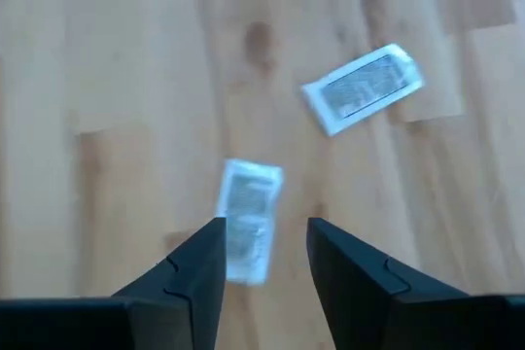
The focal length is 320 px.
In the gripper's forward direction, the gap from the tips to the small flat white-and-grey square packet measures 5.2 cm.
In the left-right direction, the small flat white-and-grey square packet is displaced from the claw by 0.7 cm left.
